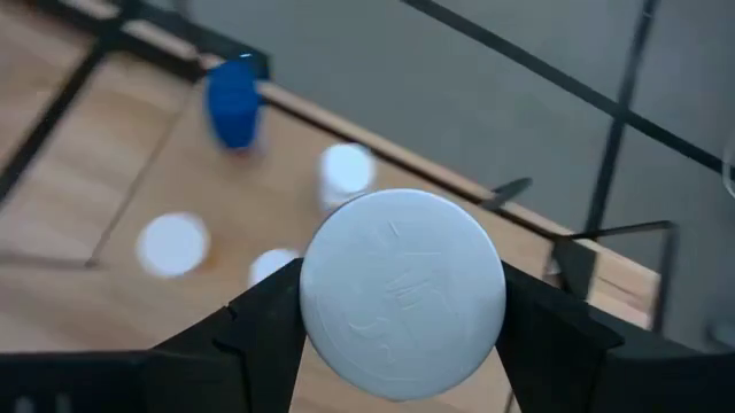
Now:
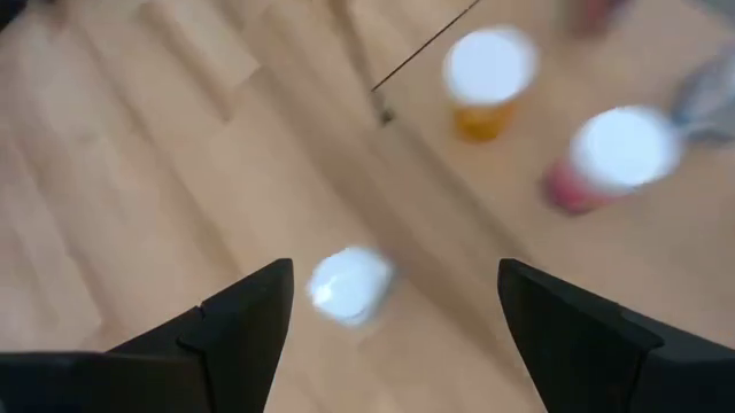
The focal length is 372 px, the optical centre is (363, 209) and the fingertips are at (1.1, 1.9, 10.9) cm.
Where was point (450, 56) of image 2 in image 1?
[144, 244]
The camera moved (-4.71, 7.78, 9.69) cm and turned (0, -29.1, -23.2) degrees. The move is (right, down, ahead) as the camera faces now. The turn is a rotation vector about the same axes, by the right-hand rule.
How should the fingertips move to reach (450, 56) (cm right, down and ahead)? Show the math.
Match in image 1: (144, 244)
Lens distortion: small
Without the rotation = (144, 244) rotated by (0, 29.1, 23.2) degrees = (353, 197)
Parallax in y = 197 − 56 = 141 px
Pixels from centre = 197 − 209 = -12 px
Depth = (focal length × move down − pixels from centre × move ahead) / parallax = (372 × 7.78 − (-12) × 9.69) / 141 = (2894.16 − (-116.28)) / 141 = 3010.44 / 141 = 21.4 cm
Right of the camera = (x − centre x) × depth / focal length = (450 − 363) × 21.4 / 372 = 5.0 cm
Down from the camera = (y − centre y) × depth / focal length = (56 − 209) × 21.4 / 372 = -8.8 cm
Offset = (right, down, depth) − fingertips = (5.0, -8.8, 21.4) − (1.1, 1.9, 10.9) = (3.9, -10.7, 10.5) cm
Would the fingertips close on that exact spot? no
